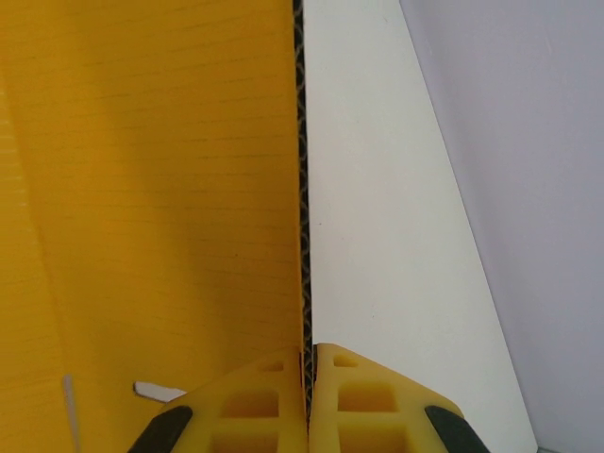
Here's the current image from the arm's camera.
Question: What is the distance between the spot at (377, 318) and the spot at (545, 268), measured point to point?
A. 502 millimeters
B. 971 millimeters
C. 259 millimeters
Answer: C

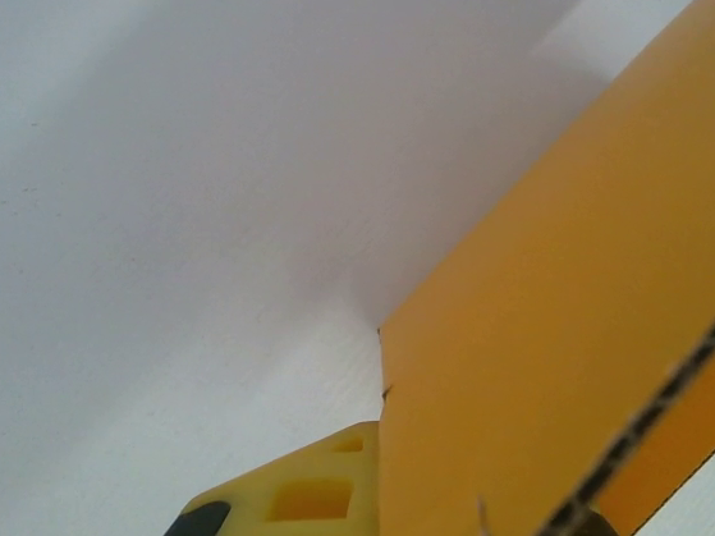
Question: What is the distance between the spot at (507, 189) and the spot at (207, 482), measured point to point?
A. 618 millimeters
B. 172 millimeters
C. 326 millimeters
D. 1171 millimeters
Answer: B

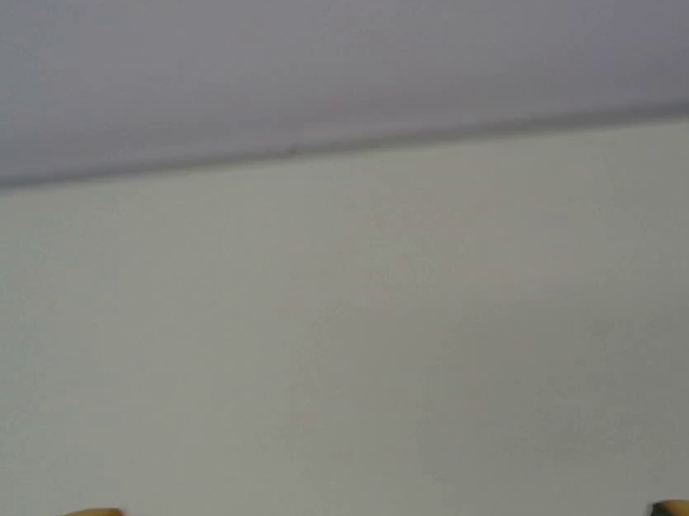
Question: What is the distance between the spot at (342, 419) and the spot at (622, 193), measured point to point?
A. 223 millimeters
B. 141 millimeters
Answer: A

